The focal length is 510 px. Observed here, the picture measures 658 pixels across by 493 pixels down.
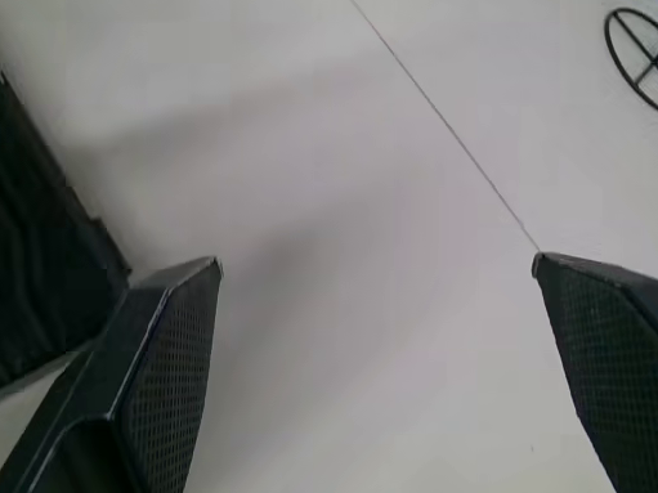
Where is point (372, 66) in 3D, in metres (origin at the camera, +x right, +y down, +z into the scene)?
(0.030, -0.123, 0.347)

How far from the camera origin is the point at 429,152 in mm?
339

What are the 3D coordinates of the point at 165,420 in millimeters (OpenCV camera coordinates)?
(-23, 24, 69)

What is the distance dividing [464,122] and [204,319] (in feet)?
1.05

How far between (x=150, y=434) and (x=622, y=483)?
67 mm

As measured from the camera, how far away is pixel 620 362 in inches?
3.01

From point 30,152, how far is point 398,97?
233mm

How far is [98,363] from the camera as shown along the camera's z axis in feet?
0.20

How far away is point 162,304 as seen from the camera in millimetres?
70

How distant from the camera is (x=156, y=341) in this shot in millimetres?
66

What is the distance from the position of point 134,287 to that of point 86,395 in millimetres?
19

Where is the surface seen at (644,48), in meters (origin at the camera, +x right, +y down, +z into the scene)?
(0.345, -0.218, 0.567)

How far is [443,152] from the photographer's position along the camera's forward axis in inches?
13.62

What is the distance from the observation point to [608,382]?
0.08 metres

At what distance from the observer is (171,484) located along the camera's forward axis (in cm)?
7.0

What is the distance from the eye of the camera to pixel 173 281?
78 mm
